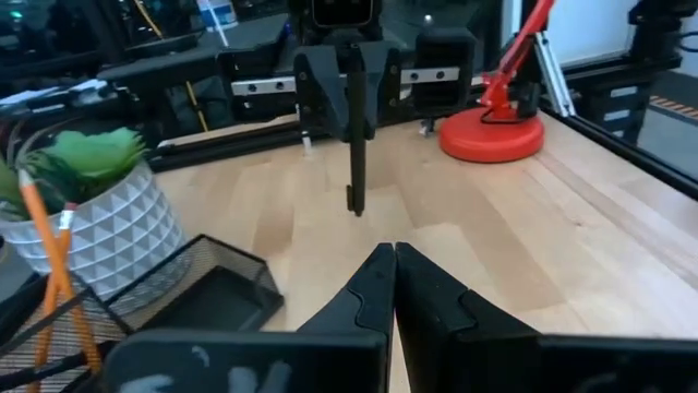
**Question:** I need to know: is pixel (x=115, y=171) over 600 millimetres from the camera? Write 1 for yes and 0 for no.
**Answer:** 0

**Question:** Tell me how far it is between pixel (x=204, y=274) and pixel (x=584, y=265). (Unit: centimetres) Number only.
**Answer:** 37.2

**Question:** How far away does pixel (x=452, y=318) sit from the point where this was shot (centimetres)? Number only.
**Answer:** 6.2

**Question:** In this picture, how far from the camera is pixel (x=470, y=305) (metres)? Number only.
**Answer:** 0.067

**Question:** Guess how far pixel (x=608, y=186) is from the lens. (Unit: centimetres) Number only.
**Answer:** 40.0

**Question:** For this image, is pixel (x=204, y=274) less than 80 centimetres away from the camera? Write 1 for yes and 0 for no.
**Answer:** 1

